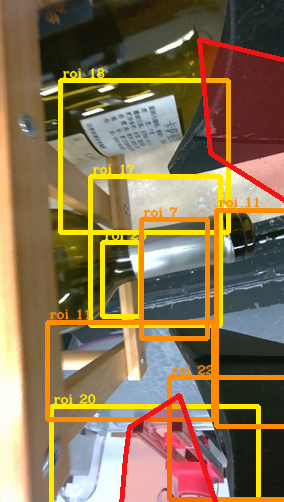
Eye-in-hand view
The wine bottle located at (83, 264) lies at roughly 0.131 m from the camera.
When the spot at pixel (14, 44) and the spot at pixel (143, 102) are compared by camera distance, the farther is the spot at pixel (143, 102).
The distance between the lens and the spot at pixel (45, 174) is 0.091 m.
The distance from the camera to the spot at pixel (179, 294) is 0.352 m.
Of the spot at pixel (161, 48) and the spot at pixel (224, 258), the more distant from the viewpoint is the spot at pixel (224, 258).
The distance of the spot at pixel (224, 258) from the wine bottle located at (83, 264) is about 0.076 m.
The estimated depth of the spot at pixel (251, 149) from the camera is 0.109 m.
